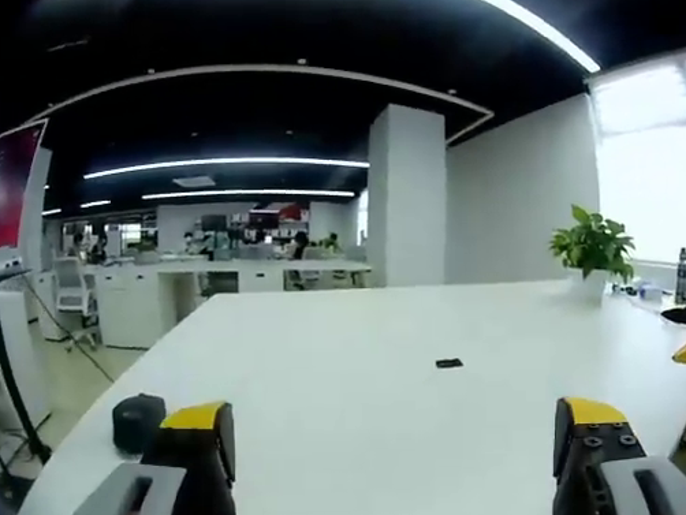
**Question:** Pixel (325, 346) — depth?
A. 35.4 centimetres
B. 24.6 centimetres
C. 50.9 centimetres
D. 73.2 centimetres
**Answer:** C

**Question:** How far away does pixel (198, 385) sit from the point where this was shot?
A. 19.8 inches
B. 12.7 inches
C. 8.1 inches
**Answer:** B

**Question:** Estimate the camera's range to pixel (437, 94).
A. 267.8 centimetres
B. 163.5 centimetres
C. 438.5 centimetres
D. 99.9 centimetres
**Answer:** A

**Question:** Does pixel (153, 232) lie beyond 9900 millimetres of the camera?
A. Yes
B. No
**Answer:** B

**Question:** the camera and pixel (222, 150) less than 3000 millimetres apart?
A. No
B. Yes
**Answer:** A

